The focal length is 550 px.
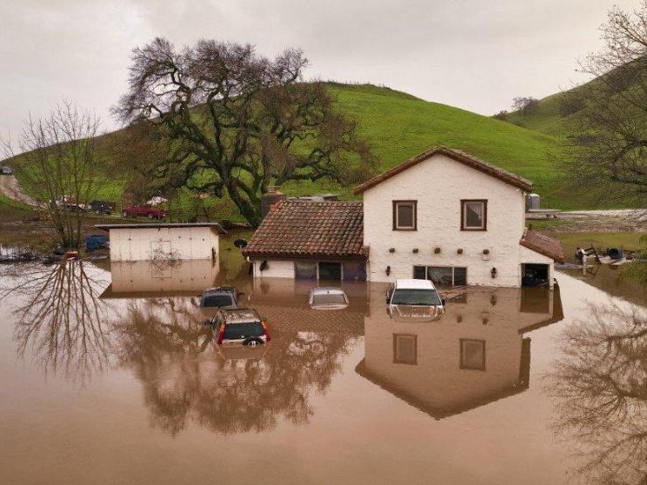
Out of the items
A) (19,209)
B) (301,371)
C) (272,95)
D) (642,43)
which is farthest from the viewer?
(19,209)

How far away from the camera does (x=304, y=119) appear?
47.1 metres

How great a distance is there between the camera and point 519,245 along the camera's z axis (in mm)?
26791

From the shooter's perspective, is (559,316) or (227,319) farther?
(559,316)

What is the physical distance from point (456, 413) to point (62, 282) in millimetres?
26037

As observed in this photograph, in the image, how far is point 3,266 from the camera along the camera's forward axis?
37.3 metres

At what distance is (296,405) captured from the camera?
1388 centimetres

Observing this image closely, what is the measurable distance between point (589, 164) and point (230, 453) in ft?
74.2

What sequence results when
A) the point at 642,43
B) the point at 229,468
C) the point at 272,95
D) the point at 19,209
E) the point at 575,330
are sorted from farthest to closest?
the point at 19,209 → the point at 272,95 → the point at 642,43 → the point at 575,330 → the point at 229,468

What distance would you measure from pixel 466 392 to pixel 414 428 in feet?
9.36

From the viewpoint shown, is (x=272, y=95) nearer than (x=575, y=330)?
No

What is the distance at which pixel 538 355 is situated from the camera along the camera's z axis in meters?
17.5

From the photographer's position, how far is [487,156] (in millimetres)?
74857

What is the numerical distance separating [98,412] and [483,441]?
9324 millimetres

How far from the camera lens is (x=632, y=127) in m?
25.9

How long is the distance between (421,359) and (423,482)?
23.9 feet

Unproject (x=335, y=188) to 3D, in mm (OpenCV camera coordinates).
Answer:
(1306, -6007, 60270)

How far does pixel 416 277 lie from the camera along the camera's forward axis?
94.2ft

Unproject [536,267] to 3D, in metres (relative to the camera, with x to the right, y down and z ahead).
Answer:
(10.68, 1.24, 27.15)

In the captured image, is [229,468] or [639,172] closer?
[229,468]

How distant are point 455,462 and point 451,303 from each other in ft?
45.1

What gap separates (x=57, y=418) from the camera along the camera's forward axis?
13.5 meters

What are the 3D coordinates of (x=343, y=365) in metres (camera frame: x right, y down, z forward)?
(0.61, 3.82, 16.95)
